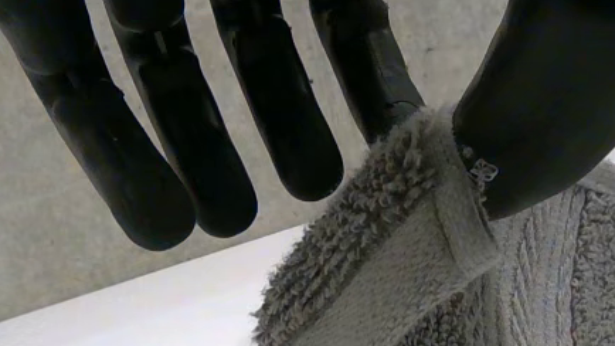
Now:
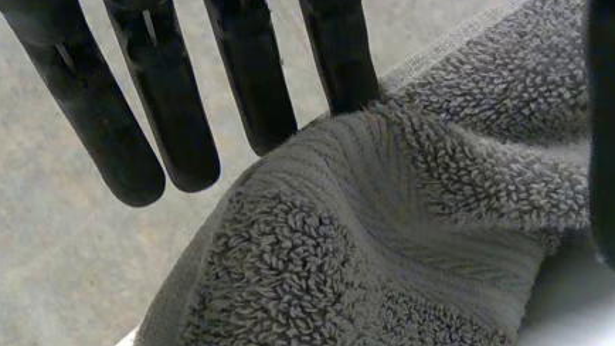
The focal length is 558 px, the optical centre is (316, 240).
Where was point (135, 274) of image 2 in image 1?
[94, 251]
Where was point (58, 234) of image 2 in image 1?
[41, 188]
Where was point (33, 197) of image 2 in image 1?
[32, 147]
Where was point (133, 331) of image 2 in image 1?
[71, 300]
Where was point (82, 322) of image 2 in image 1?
[28, 274]
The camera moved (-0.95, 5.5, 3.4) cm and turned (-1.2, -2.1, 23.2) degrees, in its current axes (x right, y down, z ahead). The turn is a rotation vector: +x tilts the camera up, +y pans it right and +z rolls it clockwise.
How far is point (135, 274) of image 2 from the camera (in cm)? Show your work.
Same point in image 1: (94, 251)
Lens distortion: small
Without the rotation = (94, 251) rotated by (1.2, 2.1, -23.2) degrees = (137, 321)
Disparity in y = 321 − 274 = 47 px
Pixels from centre = 321 − 240 = 81 px
Depth = (focal length × move down − pixels from centre × move ahead) / disparity = (558 × 5.5 − 81 × 3.4) / 47 = (3069 − 275.4) / 47 = 2793.6 / 47 = 59.4 cm
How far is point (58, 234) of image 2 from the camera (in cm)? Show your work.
Same point in image 1: (41, 188)
Lens distortion: small
Without the rotation = (41, 188) rotated by (1.2, 2.1, -23.2) degrees = (65, 284)
Disparity in y = 284 − 234 = 50 px
Pixels from centre = 284 − 240 = 44 px
Depth = (focal length × move down − pixels from centre × move ahead) / disparity = (558 × 5.5 − 44 × 3.4) / 50 = (3069 − 149.6) / 50 = 2919.4 / 50 = 58.4 cm
